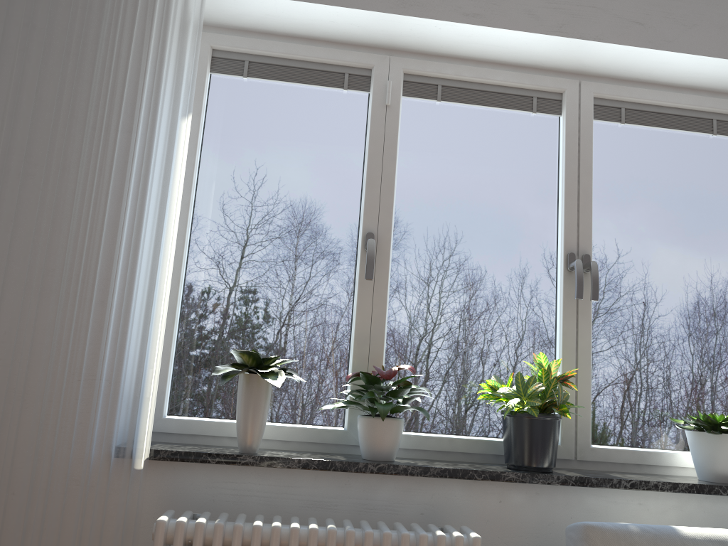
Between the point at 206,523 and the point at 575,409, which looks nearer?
the point at 206,523

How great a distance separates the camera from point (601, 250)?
2408 mm

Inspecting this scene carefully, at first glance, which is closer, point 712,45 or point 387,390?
point 387,390

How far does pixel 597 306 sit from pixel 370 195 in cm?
95

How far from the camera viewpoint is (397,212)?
234 cm

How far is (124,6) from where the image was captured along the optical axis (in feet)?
6.54

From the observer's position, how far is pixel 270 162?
91.3 inches

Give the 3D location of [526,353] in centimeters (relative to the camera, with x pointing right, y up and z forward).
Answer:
(59, -25, 230)

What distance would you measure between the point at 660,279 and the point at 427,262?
0.91 meters

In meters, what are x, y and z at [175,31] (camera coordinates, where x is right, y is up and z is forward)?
(-0.60, 0.80, 2.00)

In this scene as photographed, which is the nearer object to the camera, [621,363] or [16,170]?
[16,170]

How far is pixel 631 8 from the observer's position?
2.31 metres

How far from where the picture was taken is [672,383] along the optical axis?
7.70 feet

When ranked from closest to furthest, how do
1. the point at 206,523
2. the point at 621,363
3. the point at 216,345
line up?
the point at 206,523
the point at 216,345
the point at 621,363

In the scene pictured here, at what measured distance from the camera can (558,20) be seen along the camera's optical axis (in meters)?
2.27

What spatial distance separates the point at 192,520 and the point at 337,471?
43cm

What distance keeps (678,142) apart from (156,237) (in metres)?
2.03

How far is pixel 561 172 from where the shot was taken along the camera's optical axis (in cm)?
242

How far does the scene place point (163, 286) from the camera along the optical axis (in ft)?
6.10

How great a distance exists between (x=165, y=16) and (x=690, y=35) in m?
1.86

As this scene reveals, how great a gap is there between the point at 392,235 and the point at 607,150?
95cm

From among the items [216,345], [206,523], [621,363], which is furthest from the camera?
[621,363]

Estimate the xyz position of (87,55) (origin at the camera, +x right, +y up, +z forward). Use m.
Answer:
(-0.86, 0.71, 1.96)
